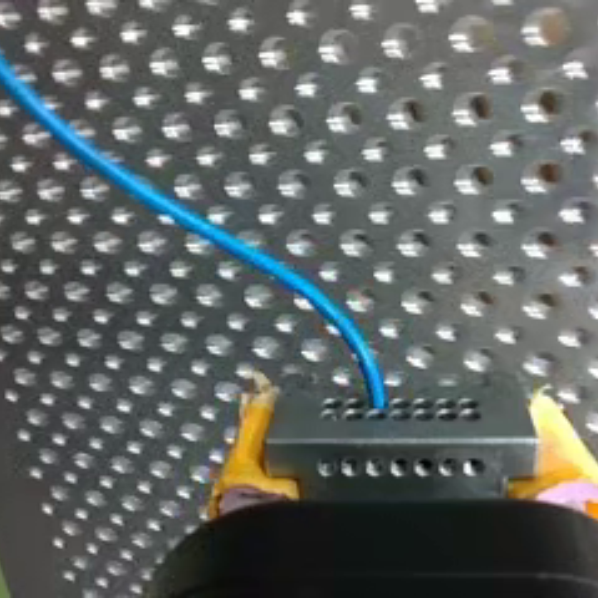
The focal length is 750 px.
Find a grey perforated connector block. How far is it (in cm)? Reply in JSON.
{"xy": [437, 447], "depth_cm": 11.1}
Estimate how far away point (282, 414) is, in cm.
11.7
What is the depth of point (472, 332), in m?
0.245
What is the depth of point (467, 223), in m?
0.231
